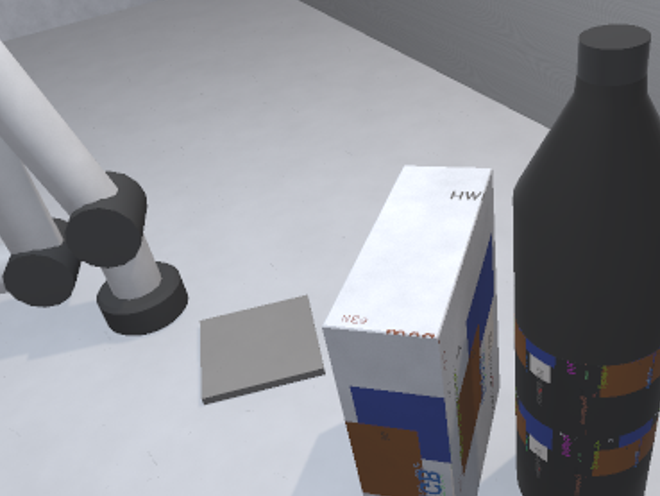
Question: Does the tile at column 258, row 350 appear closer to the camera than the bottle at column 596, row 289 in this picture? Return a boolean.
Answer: False

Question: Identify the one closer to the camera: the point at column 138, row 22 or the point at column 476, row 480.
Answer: point at column 476, row 480

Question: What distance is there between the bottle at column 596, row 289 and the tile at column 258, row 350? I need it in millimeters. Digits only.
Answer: 368

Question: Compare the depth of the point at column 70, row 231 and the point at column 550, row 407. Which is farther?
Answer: point at column 70, row 231

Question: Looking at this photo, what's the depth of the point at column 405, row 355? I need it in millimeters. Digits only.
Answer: 333

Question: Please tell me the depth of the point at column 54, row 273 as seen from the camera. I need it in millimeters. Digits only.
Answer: 682

